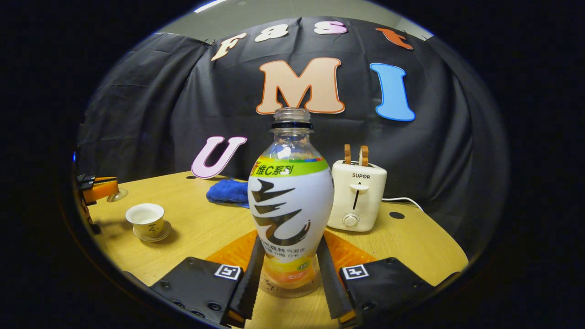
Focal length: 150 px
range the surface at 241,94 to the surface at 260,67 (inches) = 7.7
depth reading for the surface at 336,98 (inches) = 18.8
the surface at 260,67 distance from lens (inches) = 22.8
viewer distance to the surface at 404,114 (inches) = 14.6
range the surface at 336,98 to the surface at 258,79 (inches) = 16.4
